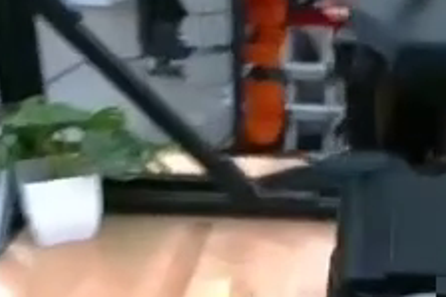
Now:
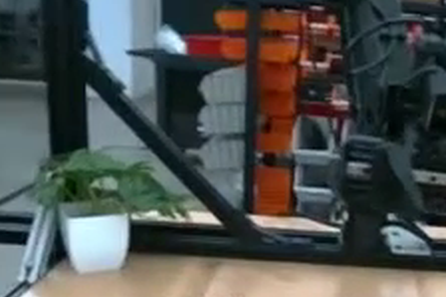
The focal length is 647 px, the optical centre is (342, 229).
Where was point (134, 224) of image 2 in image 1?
[106, 182]
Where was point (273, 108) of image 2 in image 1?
[261, 17]
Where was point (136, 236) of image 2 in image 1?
[109, 197]
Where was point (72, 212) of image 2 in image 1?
[31, 173]
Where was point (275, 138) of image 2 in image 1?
[265, 50]
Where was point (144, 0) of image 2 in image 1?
out of view
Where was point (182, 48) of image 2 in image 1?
out of view
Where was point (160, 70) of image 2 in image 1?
out of view
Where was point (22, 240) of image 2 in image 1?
out of view
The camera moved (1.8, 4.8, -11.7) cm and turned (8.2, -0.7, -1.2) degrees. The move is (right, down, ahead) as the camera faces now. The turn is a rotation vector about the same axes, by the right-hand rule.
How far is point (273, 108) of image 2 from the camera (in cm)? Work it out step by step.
Match in image 1: (261, 17)
Lens distortion: small
Corrected for the turn = (261, 17) rotated by (-8.2, 0.7, 1.2) degrees = (275, 114)
Disparity in y = 114 - 108 = 6 px, too small to triangulate
Depth by eye ≈ 292.4 cm
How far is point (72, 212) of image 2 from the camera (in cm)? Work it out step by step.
Match in image 1: (31, 173)
Lens distortion: small
Corrected for the turn = (31, 173) rotated by (-8.2, 0.7, 1.2) degrees = (42, 259)
Disparity in y = 259 - 212 = 47 px
Pixels from centre = 259 - 229 = 30 px
Depth = (focal length * move down - pixels from centre * move ahead) / disparity = (647 * 4.8 - 30 * (-11.7)) / 47 = (3105.6 - (-351)) / 47 = 3456.6 / 47 = 73.5 cm
